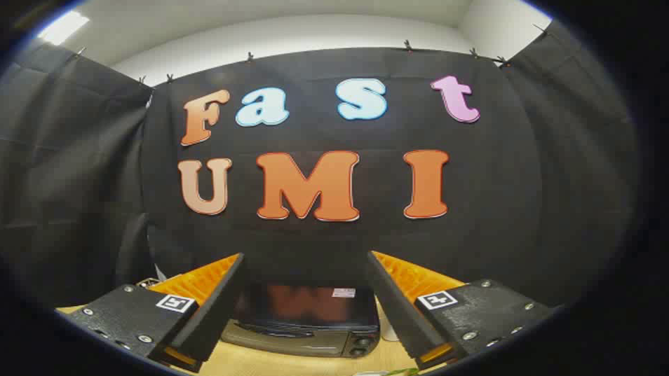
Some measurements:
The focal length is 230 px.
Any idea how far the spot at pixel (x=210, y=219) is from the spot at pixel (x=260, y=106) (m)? 0.545
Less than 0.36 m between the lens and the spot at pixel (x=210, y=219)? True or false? False
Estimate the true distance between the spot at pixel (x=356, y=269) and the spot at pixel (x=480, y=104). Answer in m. 0.853
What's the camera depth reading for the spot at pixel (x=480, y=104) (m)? 0.721
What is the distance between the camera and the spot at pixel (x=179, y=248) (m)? 0.835
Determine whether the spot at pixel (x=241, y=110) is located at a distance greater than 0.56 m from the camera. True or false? True
